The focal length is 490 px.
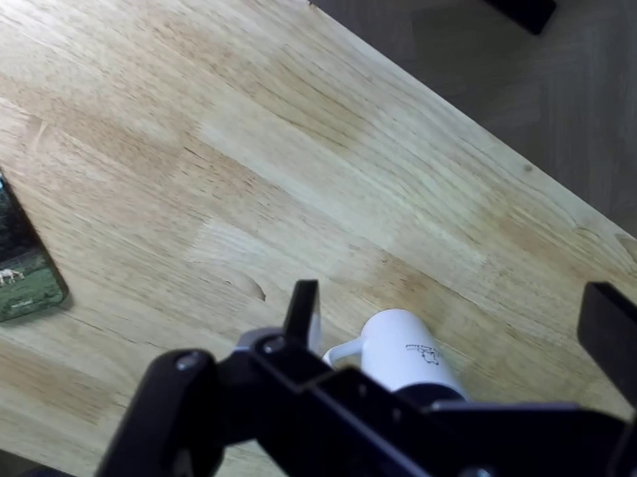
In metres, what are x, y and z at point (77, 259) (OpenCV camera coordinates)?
(-0.210, 0.018, 0.447)

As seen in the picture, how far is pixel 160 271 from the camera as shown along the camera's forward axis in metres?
0.453

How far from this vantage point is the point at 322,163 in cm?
42.1

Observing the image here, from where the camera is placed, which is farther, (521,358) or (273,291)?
(521,358)

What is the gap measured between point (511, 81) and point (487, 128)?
0.113 m

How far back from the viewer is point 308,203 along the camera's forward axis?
434mm

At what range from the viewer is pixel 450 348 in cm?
48.8

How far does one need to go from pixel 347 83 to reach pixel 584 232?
266 millimetres

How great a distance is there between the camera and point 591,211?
44.0 centimetres

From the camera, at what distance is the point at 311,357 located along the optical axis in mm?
111

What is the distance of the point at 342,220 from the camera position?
0.439m

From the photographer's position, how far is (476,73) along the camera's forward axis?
42.13 inches

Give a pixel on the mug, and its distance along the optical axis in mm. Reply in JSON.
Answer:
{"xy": [399, 351], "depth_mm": 390}

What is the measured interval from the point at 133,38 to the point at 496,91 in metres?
0.906

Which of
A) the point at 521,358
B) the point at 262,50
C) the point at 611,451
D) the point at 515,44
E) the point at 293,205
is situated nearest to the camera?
the point at 611,451

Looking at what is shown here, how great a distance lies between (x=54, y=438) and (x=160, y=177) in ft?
0.979

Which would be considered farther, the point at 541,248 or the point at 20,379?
the point at 20,379

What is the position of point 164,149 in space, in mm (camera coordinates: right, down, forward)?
(-127, -74, 416)
